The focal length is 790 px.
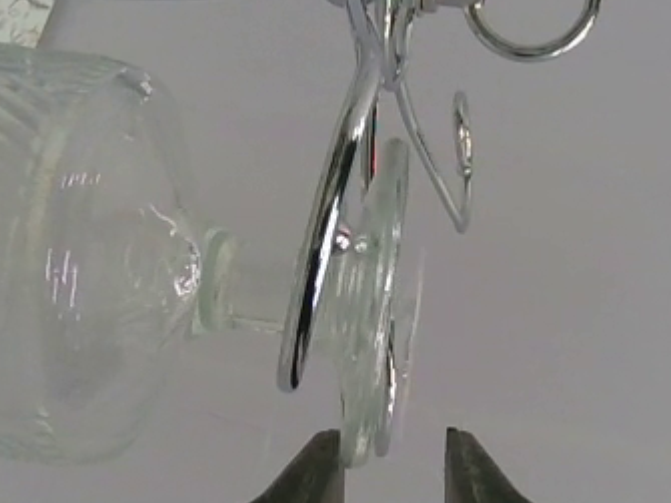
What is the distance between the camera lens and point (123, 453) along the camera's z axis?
19.03 inches

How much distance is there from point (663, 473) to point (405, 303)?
0.19m

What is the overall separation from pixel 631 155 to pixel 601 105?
4.2cm

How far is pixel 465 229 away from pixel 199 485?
0.759 feet

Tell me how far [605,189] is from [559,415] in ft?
0.51

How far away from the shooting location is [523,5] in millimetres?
572

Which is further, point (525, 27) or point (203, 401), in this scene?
point (525, 27)

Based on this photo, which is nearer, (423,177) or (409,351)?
(409,351)

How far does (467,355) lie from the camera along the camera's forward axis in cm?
48.0

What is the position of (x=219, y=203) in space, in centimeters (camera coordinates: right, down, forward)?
(-7.7, -3.1, 54.5)

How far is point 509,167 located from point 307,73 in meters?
0.16

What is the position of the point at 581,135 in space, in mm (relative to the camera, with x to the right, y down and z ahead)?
(165, -77, 526)

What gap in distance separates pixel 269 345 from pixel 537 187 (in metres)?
0.20

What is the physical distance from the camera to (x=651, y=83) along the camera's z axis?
534 millimetres

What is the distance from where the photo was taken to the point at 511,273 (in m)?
0.50

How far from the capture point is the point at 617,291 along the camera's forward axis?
0.48 m

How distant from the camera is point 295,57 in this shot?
583 mm

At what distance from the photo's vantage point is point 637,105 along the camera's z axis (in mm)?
530

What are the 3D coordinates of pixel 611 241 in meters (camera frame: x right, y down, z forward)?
(0.177, -0.007, 0.495)

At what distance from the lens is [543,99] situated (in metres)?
0.54

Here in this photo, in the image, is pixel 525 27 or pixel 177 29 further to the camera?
pixel 177 29

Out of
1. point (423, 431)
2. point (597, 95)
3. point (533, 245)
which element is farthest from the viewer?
point (597, 95)

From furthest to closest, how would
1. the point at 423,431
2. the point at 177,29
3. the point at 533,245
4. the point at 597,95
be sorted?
the point at 177,29
the point at 597,95
the point at 533,245
the point at 423,431
